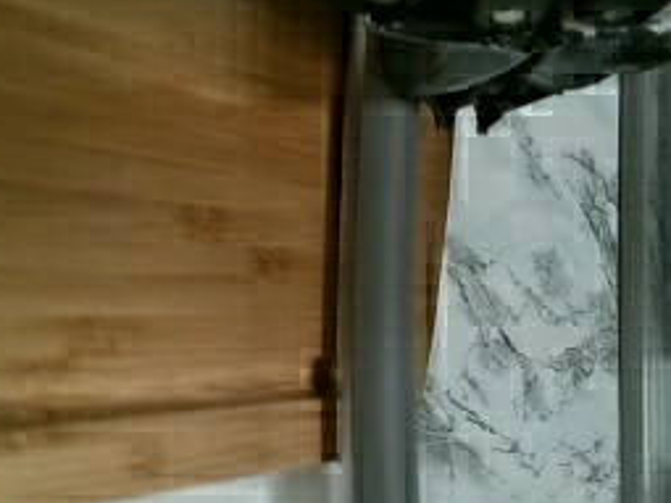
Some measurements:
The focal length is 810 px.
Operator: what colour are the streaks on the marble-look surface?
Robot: the streaks are dark grey.
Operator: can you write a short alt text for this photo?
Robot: a blurry close-up of a brown wooden panel beside a grey upright bar, with a white marbled surface on the right and a dark gripper part at the top.
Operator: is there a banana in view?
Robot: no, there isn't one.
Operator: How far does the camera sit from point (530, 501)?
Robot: Close to 26.8 cm.
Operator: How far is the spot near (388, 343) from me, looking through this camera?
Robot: I'd say 18.3 cm.
